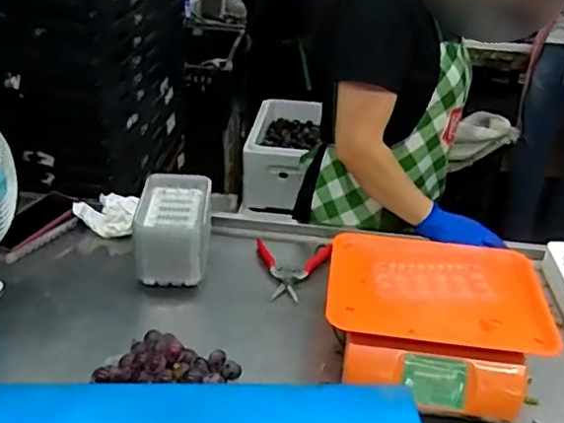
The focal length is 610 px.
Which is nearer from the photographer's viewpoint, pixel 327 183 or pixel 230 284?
pixel 230 284

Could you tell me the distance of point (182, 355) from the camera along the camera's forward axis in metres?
0.792

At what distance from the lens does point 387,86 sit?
111.3 centimetres

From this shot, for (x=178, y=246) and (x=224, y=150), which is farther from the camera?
(x=224, y=150)

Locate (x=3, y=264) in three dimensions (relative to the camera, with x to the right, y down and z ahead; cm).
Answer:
(-47.7, 9.1, 105.4)

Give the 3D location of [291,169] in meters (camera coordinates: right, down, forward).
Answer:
(0.028, -0.126, 1.824)

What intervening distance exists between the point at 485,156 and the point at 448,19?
2.003 ft

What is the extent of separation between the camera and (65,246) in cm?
118.5

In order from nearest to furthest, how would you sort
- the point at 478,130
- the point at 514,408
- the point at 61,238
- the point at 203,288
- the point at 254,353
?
the point at 514,408
the point at 254,353
the point at 203,288
the point at 61,238
the point at 478,130

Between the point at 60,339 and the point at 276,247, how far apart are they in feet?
1.377

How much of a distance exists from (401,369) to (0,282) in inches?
25.86

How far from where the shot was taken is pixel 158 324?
94.9 cm

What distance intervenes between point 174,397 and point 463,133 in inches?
84.38

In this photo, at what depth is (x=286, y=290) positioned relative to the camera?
1.067 meters

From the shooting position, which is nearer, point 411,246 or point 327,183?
point 411,246

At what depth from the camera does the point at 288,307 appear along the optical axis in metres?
1.031

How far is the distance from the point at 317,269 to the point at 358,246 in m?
0.153

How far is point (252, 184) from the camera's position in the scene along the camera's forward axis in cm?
185.0

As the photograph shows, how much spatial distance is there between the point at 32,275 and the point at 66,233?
132mm

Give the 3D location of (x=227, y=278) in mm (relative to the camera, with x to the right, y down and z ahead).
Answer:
(-97, 118, 1086)

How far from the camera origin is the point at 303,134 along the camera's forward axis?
2064mm

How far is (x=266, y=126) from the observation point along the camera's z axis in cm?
211.8

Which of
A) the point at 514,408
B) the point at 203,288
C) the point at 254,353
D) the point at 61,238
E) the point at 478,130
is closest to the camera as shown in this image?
the point at 514,408
